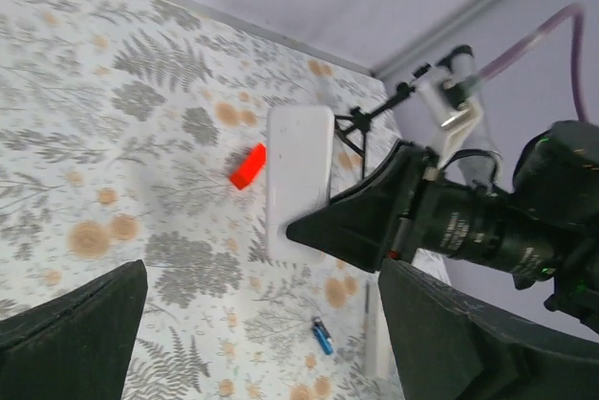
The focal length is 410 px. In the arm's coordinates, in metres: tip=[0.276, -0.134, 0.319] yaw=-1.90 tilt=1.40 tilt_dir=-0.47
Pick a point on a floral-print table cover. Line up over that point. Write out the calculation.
Floral-print table cover: at (67, 100)
Going straight down, the gripper lands at: (51, 361)
Error right in the picture ≈ -0.048 m, after correcting for the viewing angle (in raw pixels, the point is right of the landing spot)
Error up in the picture ≈ 0.274 m
Picture right, in the arm's axes = (cos(yaw), sin(yaw)) = (cos(-1.90), sin(-1.90)) = (-0.323, -0.946)
Picture up, in the arm's axes = (-sin(yaw), cos(yaw)) = (0.946, -0.323)
Move = error right · picture right + error up · picture up = -0.048 · (-0.323, -0.946) + 0.274 · (0.946, -0.323) = (0.275, -0.043) m
New position = tip + move = (0.276, -0.134) + (0.275, -0.043) = (0.551, -0.177) m
Distance to move = √(0.275² + (-0.043)²) = 0.278 m
Already lined up (within 0.02 m)? 0.278 ≥ 0.02, so no
